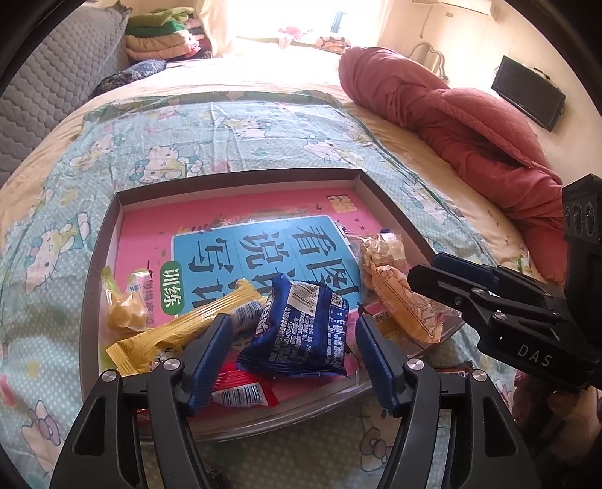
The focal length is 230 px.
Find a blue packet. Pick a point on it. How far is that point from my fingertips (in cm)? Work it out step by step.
Where the fingertips would meet: pixel (295, 318), depth ≈ 13.1 cm
Blue packet: pixel (301, 327), depth ≈ 13.5 cm
Ahead = object depth - fingertip depth = 13.5 - 13.1 = 0.4 cm
Right of the fingertips ≈ 0.3 cm
Down from the fingertips ≈ 0.7 cm
Straight-line distance = sqrt(ahead^2 + right^2 + down^2) = sqrt(0.4^2 + 0.3^2 + 0.7^2) = 0.9 cm
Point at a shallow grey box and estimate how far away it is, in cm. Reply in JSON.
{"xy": [241, 177], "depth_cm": 24.0}
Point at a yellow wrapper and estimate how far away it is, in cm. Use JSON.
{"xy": [181, 331], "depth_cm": 10.9}
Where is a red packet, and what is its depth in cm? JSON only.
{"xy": [241, 391], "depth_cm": 11.2}
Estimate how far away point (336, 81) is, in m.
0.92
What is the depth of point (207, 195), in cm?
23.6
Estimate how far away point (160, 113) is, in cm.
37.3
